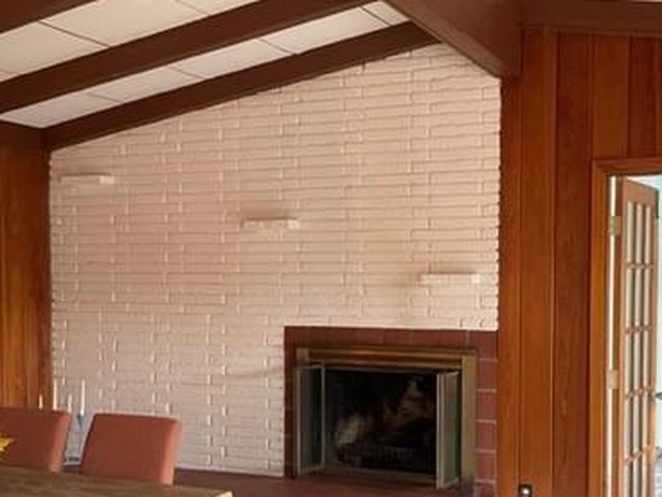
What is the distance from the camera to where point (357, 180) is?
453 cm

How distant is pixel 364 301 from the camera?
4493 millimetres

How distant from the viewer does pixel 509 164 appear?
415 cm

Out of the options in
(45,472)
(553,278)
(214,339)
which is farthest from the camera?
(214,339)

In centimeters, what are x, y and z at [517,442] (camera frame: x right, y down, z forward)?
(91, 95, 411)

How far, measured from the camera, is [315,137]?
183 inches

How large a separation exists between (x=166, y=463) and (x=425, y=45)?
92.4 inches

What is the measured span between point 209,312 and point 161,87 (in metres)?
1.25

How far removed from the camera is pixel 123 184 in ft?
17.3

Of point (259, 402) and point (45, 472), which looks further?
point (259, 402)

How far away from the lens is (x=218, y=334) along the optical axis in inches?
193

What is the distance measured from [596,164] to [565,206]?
0.24 m

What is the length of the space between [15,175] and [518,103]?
299 centimetres

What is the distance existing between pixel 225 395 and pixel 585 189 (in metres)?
2.27

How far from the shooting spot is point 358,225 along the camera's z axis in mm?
4515

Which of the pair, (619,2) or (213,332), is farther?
(213,332)

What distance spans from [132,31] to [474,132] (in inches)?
64.1

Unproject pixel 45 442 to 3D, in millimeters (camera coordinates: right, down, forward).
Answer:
(-1186, 813, 3714)

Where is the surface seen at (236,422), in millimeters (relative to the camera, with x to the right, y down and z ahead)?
(-522, 966, 4827)

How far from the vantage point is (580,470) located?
396 cm

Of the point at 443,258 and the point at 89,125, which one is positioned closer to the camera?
the point at 443,258

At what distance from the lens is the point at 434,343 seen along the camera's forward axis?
14.1ft

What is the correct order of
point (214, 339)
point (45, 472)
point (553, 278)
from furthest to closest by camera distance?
point (214, 339) → point (553, 278) → point (45, 472)
